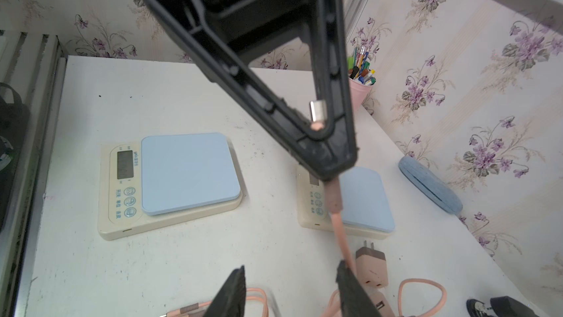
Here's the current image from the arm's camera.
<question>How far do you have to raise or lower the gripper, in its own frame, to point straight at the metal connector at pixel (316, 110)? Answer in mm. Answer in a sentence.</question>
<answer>The up/down offset of the metal connector at pixel (316, 110) from the tool axis, in the gripper's frame, is 64 mm up.</answer>
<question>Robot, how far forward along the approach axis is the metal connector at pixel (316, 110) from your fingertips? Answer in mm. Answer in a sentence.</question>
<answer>The approach depth from the fingertips to the metal connector at pixel (316, 110) is about 21 mm.</answer>
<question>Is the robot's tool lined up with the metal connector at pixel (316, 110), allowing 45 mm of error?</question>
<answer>No</answer>
